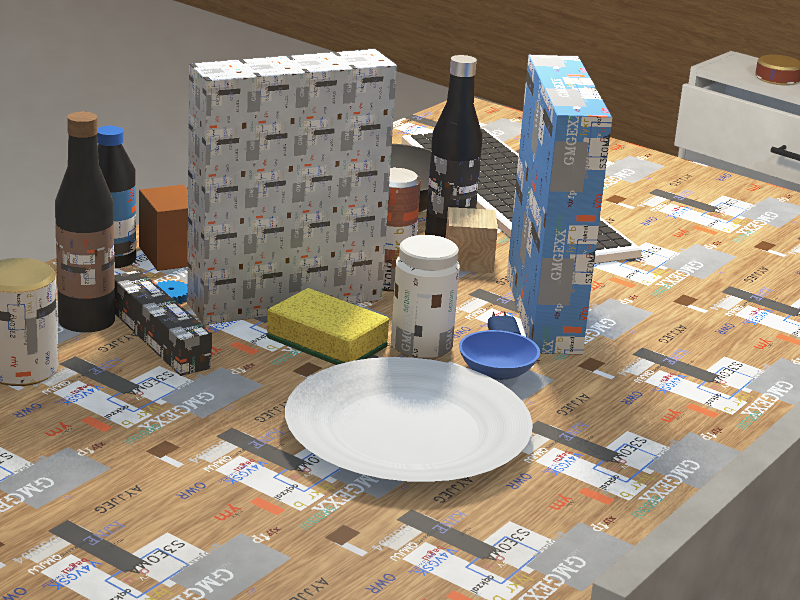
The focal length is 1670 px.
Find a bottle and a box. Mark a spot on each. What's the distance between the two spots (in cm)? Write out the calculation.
Bottle: at (84, 234), depth ≈ 171.9 cm
Box: at (162, 323), depth ≈ 170.7 cm
Offset across the image ≈ 12.3 cm
Depth offset = 171.9 − 170.7 = 1.2 cm
Straight-line distance = √(offset across the image² + depth offset²) = √(12.3² + 1.2²) = 12.4 cm
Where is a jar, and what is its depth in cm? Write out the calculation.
Location: (425, 297)
Opposite edges: (419, 357), (430, 235)
Span in pixels = √((430 − 419)² + (357 − 235)²) = 122 px
Real span ≈ 12.9 cm
Depth = focal length × real span / span in pixels = 1670 × 12.9 / 122 = 176.6 cm
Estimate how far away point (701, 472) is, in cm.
158.9
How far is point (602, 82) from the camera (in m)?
4.814
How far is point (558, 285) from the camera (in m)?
1.755
